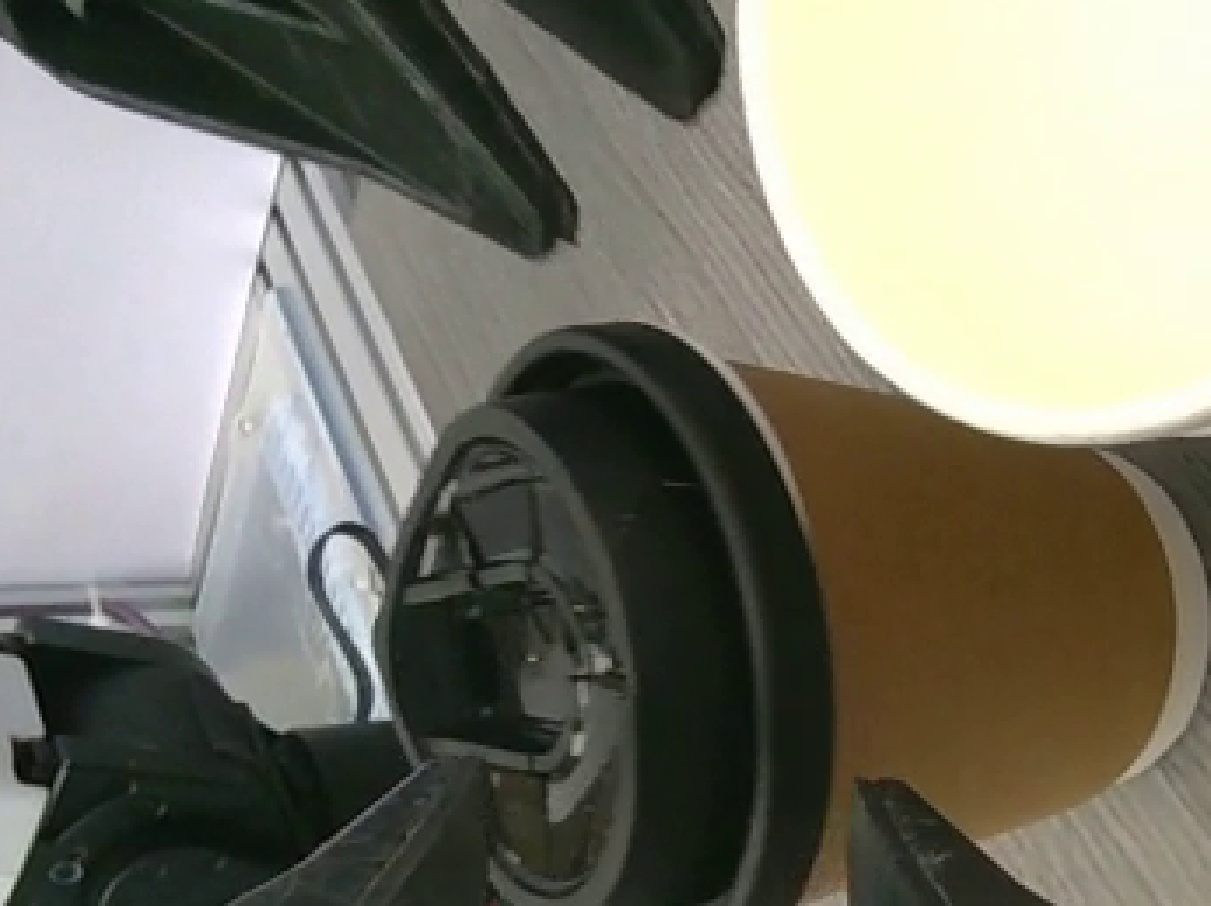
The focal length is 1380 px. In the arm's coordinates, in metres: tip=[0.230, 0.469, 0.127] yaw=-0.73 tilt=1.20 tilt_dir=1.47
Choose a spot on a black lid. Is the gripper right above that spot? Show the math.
Black lid: at (600, 627)
Going straight down, the gripper lands at: (777, 800)
Error right in the image ≈ -0.019 m
Error up in the image ≈ 0.019 m
Image right, in the arm's axes = (cos(yaw), sin(yaw)) = (cos(-0.73), sin(-0.73)) = (0.745, -0.667)
Image up, in the arm's axes = (-sin(yaw), cos(yaw)) = (0.667, 0.745)
Move = error right × image right + error up × image up = -0.019 × (0.745, -0.667) + 0.019 × (0.667, 0.745) = (-0.001, 0.027) m
New position = tip + move = (0.230, 0.469) + (-0.001, 0.027) = (0.229, 0.496) m
Length of the move = √((-0.001)² + 0.027²) = 0.027 m
Lined up (within 0.02 m)? 0.027 ≥ 0.02, so no
